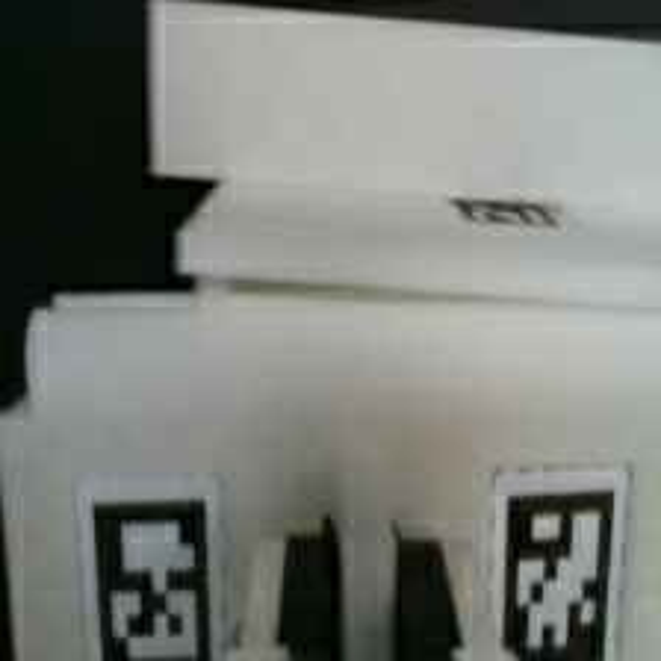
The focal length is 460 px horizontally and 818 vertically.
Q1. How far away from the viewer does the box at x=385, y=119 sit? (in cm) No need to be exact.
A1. about 10 centimetres

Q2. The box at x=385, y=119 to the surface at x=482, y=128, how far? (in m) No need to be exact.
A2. about 0.02 metres

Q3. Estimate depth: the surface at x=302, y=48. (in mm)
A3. about 97 millimetres

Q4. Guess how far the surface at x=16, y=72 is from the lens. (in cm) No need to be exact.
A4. about 12 centimetres

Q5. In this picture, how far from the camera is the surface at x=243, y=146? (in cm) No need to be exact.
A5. about 10 centimetres

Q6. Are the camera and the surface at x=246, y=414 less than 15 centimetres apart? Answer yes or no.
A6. yes

